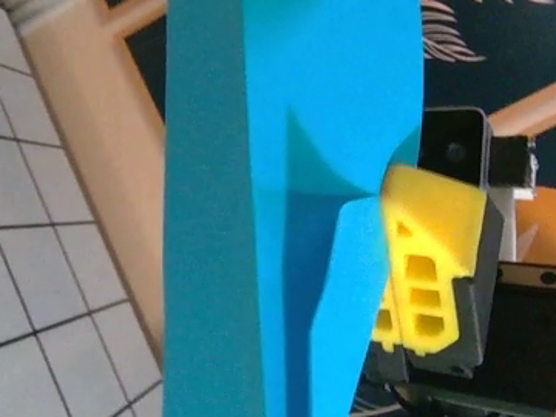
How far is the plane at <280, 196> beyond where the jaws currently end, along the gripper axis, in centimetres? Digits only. 6.2
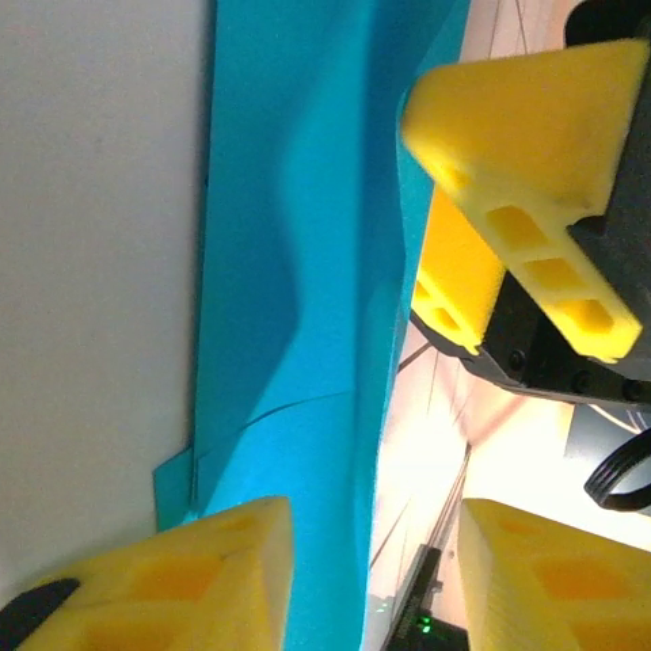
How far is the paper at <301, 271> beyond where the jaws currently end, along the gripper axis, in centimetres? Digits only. 2.5
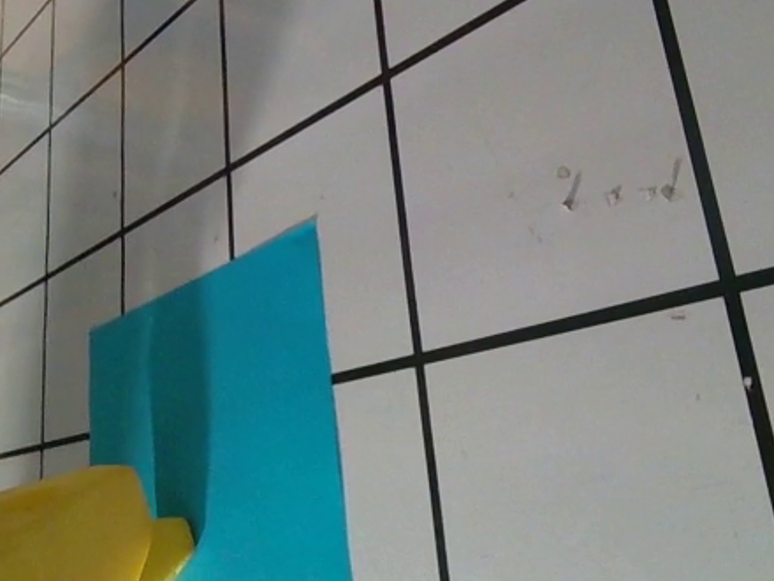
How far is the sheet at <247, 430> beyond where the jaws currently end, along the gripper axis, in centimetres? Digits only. 14.3
